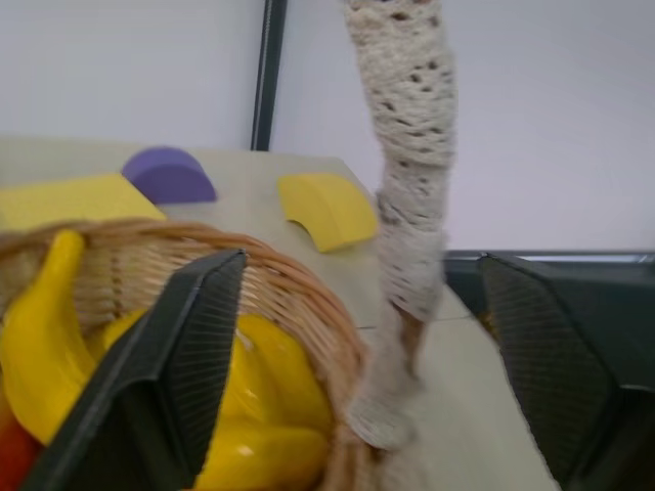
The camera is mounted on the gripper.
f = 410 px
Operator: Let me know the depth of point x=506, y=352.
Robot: I'd estimate 0.090 meters.
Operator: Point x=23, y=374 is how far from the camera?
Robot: I'd estimate 0.160 meters.
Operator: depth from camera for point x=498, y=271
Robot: Looks like 0.093 meters.
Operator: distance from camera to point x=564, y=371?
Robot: Estimated at 0.067 meters.
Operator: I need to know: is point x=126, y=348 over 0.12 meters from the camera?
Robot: No
